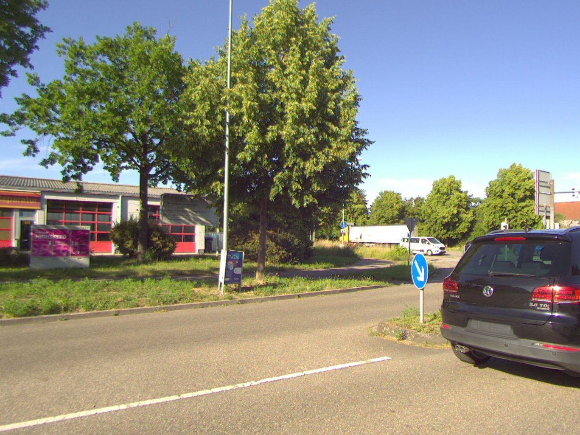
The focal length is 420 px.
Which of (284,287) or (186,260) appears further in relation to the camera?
(186,260)

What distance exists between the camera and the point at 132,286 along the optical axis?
1122 cm

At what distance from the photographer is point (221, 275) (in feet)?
37.7

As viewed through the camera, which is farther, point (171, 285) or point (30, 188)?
point (30, 188)

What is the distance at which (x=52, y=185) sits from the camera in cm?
2761

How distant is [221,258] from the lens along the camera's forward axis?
1150 centimetres

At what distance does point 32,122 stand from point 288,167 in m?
11.6

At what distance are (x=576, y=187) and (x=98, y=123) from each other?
3764 centimetres

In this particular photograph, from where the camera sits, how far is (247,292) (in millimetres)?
11651

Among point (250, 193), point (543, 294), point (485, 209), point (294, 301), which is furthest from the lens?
point (485, 209)

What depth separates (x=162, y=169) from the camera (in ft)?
69.9

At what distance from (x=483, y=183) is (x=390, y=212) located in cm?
1887

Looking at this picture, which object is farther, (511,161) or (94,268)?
(511,161)

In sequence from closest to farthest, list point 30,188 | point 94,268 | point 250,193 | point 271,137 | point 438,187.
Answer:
point 271,137 < point 250,193 < point 94,268 < point 30,188 < point 438,187

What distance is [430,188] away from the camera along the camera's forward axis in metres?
73.6

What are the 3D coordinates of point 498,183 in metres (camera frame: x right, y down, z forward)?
(30.90, -4.78, 61.12)

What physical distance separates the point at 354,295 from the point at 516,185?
2265 inches

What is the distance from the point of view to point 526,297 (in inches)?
157

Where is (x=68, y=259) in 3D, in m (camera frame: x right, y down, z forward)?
(-8.72, 1.59, 16.71)

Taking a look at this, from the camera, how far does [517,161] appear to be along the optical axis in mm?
60988

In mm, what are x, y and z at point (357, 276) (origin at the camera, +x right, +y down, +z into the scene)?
(2648, 2254, 16297)

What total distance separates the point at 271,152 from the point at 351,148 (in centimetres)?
253

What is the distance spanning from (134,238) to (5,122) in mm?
6658
